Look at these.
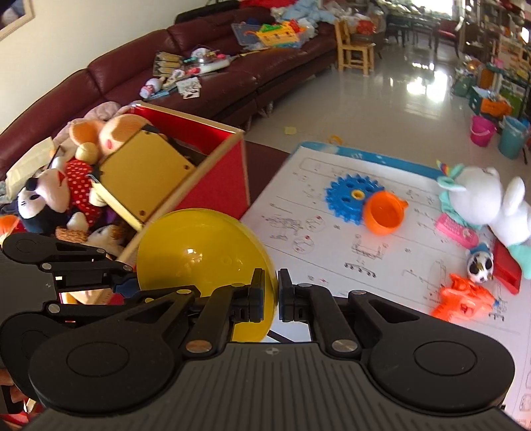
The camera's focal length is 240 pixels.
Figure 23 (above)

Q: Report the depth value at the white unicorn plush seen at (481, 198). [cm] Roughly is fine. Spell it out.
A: Thirty centimetres
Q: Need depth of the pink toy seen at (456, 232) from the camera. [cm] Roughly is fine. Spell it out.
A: Thirty-six centimetres
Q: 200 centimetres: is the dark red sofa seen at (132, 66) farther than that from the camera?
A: No
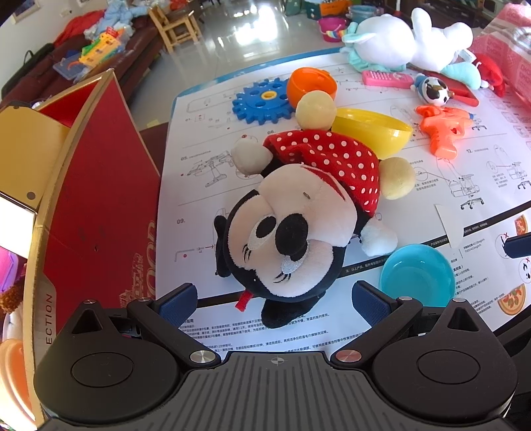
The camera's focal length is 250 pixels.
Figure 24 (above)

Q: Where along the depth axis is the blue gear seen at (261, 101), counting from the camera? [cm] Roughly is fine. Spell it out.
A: Thirty-five centimetres
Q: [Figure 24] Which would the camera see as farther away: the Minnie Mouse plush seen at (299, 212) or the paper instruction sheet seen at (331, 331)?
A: The paper instruction sheet
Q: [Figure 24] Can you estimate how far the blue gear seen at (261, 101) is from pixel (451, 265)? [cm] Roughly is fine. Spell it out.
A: Thirty-four centimetres
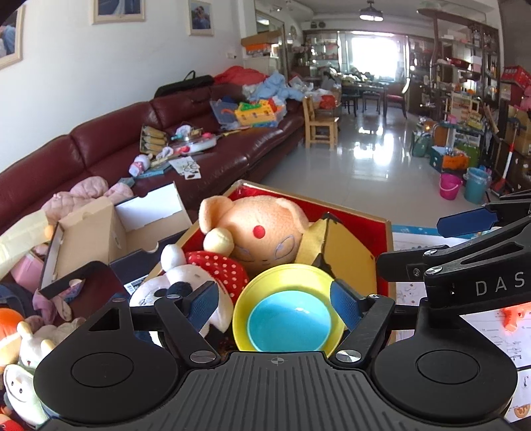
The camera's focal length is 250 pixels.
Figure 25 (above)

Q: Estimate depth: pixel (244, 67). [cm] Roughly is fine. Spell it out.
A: Two hundred seventy-eight centimetres
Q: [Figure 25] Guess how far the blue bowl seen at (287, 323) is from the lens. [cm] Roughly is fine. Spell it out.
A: Twenty-one centimetres
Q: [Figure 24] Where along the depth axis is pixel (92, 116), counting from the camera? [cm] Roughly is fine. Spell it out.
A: Fifteen centimetres
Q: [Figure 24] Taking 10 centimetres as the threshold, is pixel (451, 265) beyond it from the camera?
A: Yes
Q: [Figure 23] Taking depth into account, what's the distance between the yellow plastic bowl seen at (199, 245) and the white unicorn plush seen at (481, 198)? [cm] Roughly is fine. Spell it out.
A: Forty-two centimetres
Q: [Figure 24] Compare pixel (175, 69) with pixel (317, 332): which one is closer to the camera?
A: Pixel (317, 332)
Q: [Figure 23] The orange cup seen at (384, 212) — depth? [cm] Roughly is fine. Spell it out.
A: Thirty-nine centimetres
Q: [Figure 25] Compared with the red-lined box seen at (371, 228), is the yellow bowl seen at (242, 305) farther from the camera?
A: No
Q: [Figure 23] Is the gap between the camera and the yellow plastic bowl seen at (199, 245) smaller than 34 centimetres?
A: Yes
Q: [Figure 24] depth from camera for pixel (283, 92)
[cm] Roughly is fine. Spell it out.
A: Thirty-five centimetres
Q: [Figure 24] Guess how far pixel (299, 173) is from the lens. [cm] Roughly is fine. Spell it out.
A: Seventeen centimetres
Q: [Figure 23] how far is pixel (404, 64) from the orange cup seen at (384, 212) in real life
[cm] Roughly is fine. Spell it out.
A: Three hundred twenty-six centimetres
